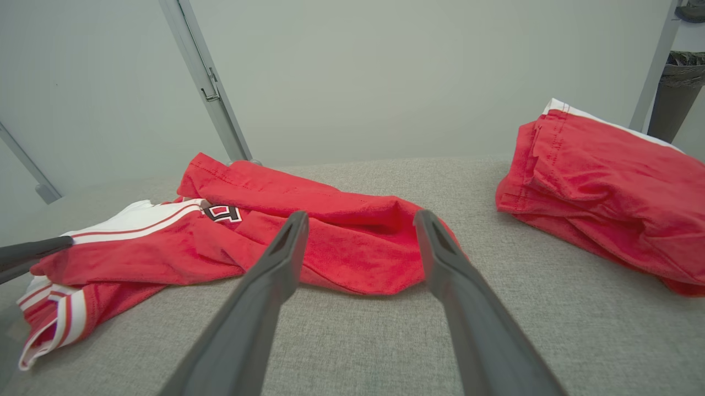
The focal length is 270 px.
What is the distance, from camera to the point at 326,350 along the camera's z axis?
16.4 cm

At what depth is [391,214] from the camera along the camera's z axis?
0.687 ft

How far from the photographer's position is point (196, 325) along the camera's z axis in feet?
0.628

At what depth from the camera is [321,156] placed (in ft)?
2.425

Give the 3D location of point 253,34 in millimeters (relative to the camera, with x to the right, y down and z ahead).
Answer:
(-218, -365, 592)

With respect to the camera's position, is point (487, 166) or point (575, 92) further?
point (575, 92)

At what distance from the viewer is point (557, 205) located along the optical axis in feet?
0.644

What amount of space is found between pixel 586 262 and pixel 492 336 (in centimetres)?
18.2

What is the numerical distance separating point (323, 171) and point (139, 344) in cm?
25.9

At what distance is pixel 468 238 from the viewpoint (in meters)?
0.219

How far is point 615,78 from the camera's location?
0.500m

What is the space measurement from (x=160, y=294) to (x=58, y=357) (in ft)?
0.266

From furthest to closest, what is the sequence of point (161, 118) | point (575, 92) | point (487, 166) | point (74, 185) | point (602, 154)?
point (74, 185)
point (161, 118)
point (575, 92)
point (487, 166)
point (602, 154)

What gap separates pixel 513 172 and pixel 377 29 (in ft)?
1.509

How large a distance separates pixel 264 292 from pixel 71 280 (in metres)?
0.260

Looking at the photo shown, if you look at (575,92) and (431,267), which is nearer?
(431,267)

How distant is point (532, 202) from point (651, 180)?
75mm

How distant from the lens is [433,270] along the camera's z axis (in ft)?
0.274

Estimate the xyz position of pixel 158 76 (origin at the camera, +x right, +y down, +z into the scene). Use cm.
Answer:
(-49.0, -31.4, 67.5)

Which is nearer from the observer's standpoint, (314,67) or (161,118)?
(314,67)

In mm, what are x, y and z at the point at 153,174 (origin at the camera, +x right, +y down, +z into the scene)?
(-644, -81, 874)

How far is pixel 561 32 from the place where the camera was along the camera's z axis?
48.0cm

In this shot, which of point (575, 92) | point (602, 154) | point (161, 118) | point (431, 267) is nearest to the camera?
point (431, 267)
